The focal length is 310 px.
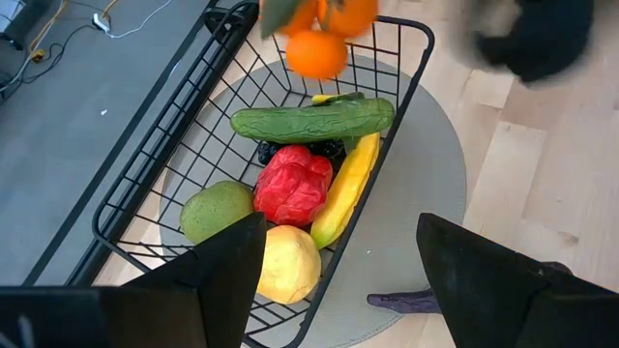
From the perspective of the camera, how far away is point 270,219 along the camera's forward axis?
0.305 m

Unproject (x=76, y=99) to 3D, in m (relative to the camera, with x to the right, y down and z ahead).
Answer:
(-1.418, -0.470, 1.866)

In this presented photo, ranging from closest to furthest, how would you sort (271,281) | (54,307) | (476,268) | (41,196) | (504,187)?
(54,307) → (476,268) → (271,281) → (504,187) → (41,196)

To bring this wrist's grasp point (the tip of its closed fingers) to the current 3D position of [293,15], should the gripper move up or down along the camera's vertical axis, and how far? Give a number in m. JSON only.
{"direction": "up", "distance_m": 0.130}

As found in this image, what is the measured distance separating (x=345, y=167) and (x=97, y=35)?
8.107 feet

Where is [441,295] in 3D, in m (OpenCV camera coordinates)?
(0.037, 0.034, 0.090)

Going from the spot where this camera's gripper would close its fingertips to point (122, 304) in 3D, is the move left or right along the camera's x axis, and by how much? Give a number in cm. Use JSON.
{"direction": "left", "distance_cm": 3.6}

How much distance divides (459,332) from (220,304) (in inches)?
2.42

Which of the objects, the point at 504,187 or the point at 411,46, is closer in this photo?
the point at 504,187

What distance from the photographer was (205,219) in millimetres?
309

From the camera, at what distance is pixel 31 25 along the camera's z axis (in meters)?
1.985

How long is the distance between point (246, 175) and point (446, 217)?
24.6cm

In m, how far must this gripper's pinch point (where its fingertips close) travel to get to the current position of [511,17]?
0.141

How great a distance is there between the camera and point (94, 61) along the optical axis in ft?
6.465

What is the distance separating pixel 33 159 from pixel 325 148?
215.8 centimetres

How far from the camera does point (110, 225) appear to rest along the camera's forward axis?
417 mm

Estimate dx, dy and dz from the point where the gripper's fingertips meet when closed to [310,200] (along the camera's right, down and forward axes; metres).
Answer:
(-0.011, 0.002, 0.175)

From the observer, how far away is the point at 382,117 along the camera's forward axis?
0.855ft

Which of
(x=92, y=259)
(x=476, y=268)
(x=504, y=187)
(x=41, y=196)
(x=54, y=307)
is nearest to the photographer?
(x=54, y=307)

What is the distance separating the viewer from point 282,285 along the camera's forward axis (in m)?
0.261

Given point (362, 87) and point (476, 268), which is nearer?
point (476, 268)

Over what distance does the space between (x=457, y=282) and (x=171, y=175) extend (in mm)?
432

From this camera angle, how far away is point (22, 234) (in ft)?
5.205

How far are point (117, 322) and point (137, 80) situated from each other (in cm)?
209.3

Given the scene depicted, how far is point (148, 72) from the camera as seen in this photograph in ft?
5.924

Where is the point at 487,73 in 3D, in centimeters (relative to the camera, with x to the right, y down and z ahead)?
(22.5, -13.2, 39.7)

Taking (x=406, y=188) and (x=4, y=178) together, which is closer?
(x=406, y=188)
